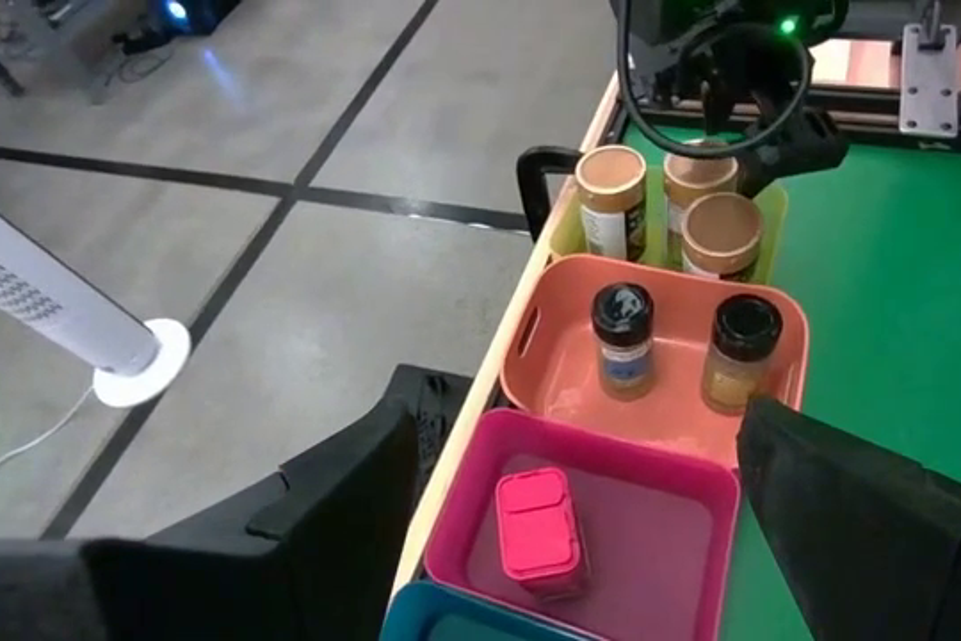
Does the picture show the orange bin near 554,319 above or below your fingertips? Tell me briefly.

In the picture, the orange bin near 554,319 is above the fingertips.

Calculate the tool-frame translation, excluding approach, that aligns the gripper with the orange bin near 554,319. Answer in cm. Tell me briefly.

It's 1.5 cm right and 11.0 cm down.

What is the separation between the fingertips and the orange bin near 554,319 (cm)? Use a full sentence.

The straight-line distance between the gripper tips and the orange bin near 554,319 is 39.1 cm.

